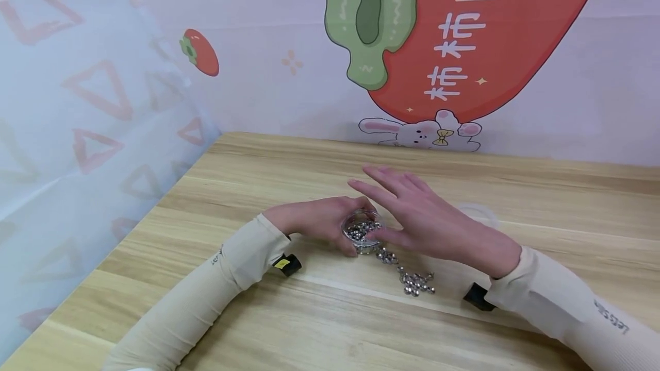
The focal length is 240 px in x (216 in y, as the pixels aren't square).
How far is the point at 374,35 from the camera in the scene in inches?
14.58

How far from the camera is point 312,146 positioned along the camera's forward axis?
562 millimetres

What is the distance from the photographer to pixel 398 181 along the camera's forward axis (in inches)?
11.91

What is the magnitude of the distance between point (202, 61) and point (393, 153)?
0.442m

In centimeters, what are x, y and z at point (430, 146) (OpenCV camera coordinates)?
(20.4, -9.3, 52.5)

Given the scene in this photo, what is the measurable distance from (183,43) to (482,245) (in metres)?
0.609

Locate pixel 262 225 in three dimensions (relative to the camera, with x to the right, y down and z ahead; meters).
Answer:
(-0.092, 0.056, 0.302)

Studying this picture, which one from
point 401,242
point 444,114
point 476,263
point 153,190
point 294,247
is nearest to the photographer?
point 476,263

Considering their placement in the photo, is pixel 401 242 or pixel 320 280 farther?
pixel 320 280

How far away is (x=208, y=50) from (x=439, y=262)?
57.7 centimetres

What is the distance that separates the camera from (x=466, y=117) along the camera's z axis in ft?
1.454

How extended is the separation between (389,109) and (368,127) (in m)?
0.064

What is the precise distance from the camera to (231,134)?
0.632m

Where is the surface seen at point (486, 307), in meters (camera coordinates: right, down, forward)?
(0.168, 0.152, 0.272)

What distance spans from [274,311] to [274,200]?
0.217 m

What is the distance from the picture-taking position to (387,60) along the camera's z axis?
39.5 cm

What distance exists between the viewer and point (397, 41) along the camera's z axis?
0.370 m

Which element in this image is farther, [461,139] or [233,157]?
[233,157]

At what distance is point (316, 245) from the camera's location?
0.394m

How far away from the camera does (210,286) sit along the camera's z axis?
0.275 m

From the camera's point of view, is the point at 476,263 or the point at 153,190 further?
the point at 153,190

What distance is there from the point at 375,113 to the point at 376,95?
0.166ft

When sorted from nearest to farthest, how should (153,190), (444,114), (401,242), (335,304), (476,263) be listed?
(476,263) < (401,242) < (335,304) < (444,114) < (153,190)
